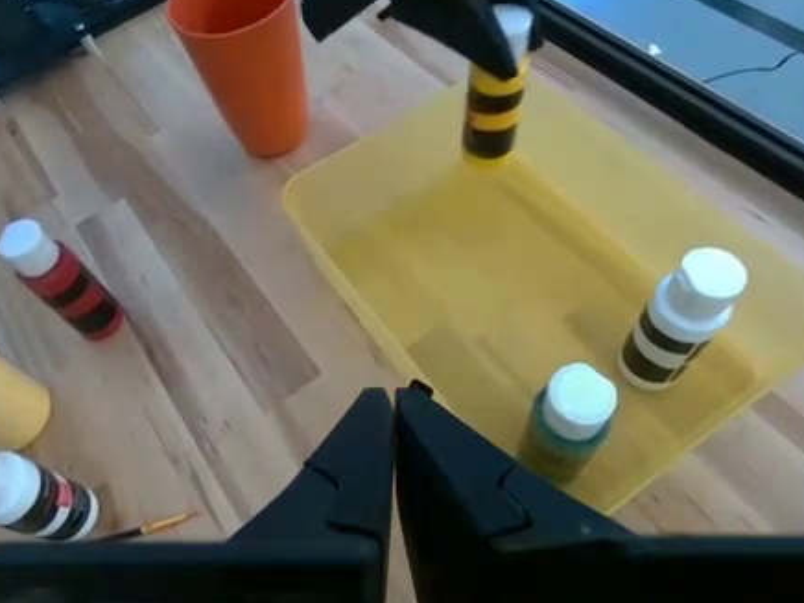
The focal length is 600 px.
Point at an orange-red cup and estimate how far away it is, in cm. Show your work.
Position in the image: (229, 10)
Edges: (198, 69), (301, 57)
Span in the image = sqrt((301 - 198)^2 + (69 - 57)^2) = 104 px
Actual span: about 7.0 cm
Distance from the camera = focal length * actual span / span in the image = 600 * 7.0 / 104 = 40.4 cm
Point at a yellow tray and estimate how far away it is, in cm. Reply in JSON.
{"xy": [496, 266], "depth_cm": 39.7}
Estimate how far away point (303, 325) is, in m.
0.40
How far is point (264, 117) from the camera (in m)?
0.43
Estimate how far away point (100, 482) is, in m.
0.36
